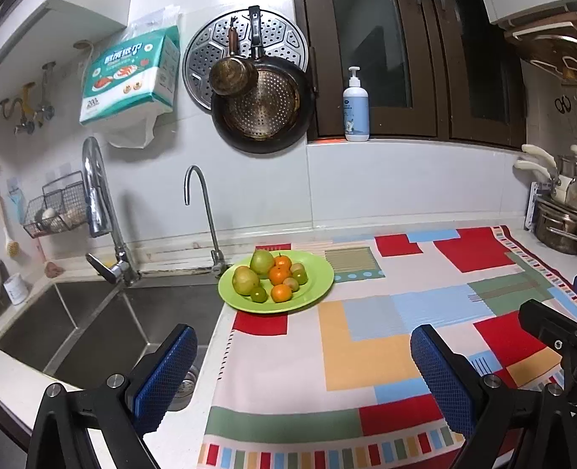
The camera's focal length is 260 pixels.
Prompt: Please tell me the depth of the green plate at (x=319, y=280) as seen from the camera. [centimeters] No need to be exact.
Response: 47

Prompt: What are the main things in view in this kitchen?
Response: There is a sink with faucets, a plate of fruit on a patchwork-patterned cloth, a pump bottle, hanging pans, a wire basket, a teal and white package, cabinets and some pots.

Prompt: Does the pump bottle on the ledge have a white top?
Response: Yes, it does.

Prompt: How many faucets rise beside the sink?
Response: Two faucets.

